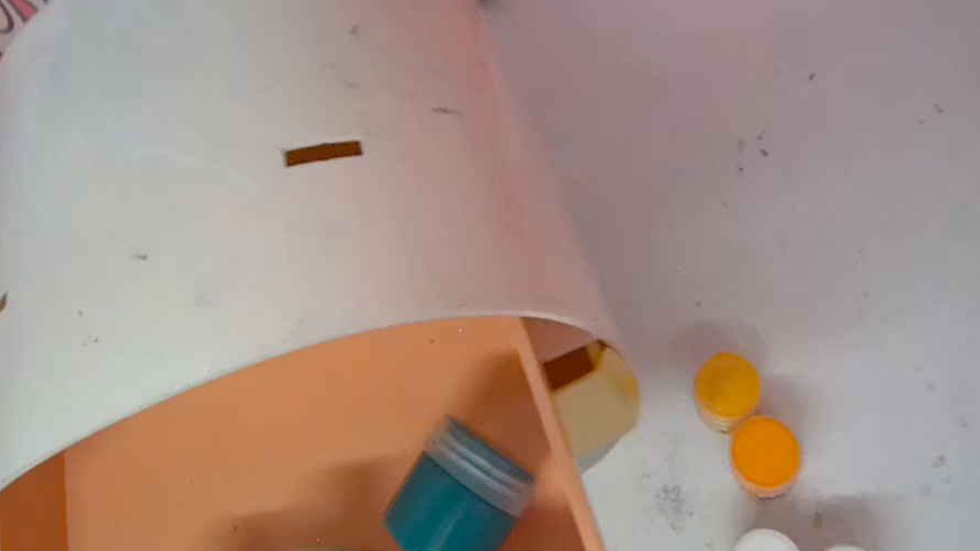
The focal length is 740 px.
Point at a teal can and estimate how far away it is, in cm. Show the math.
Location: (464, 495)
Endpoints: (408, 472), (508, 535)
Span in pixels = sqrt((508 - 408)^2 + (535 - 472)^2) = 118 px
True span: about 3.6 cm
Distance from the camera = focal length * true span / span in pixels = 740 * 3.6 / 118 = 22.6 cm
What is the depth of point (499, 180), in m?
0.246
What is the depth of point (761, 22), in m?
0.476
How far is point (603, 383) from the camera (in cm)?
25.4
